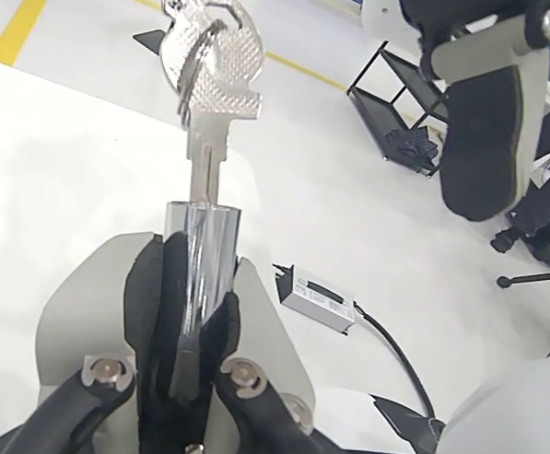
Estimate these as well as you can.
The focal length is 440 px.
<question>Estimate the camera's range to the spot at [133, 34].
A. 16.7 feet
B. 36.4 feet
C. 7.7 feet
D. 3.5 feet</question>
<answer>C</answer>
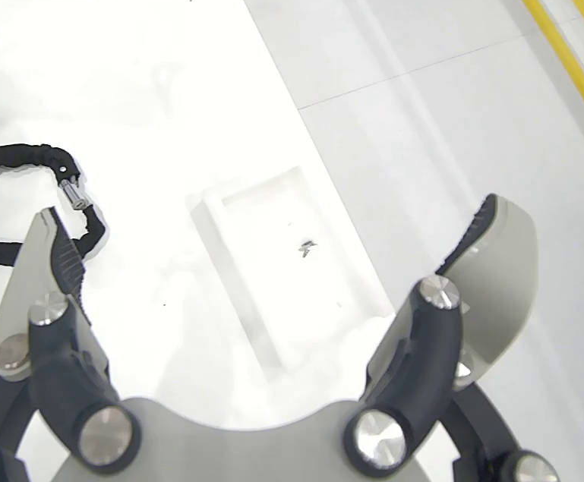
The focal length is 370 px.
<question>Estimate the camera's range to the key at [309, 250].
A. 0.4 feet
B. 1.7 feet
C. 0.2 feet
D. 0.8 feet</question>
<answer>B</answer>
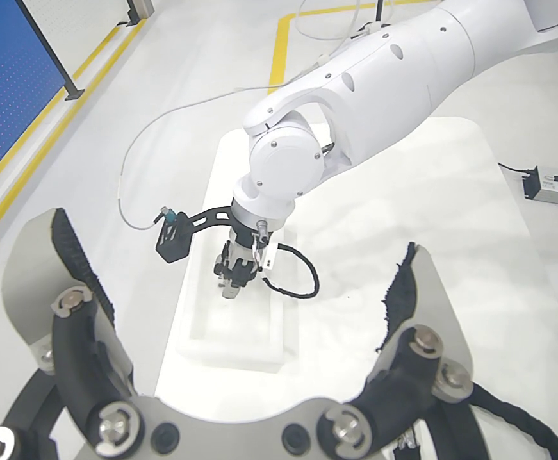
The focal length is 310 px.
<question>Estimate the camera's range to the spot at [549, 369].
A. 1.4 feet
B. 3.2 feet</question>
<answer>A</answer>
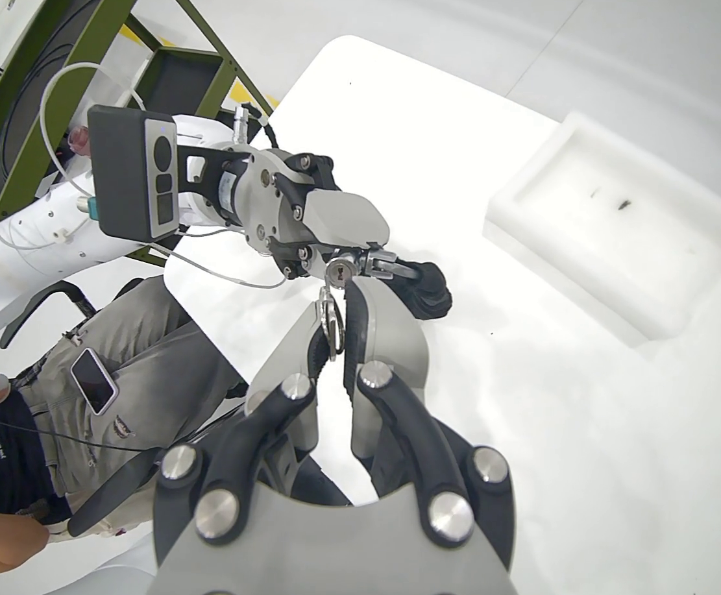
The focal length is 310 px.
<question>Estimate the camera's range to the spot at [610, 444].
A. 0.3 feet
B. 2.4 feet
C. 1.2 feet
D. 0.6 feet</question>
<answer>C</answer>
